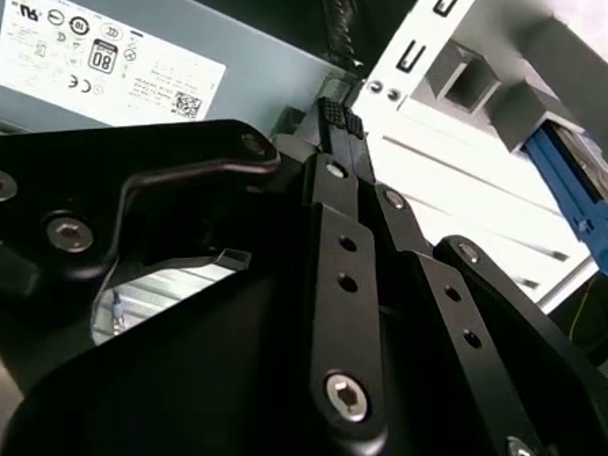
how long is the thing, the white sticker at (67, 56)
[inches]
3.1
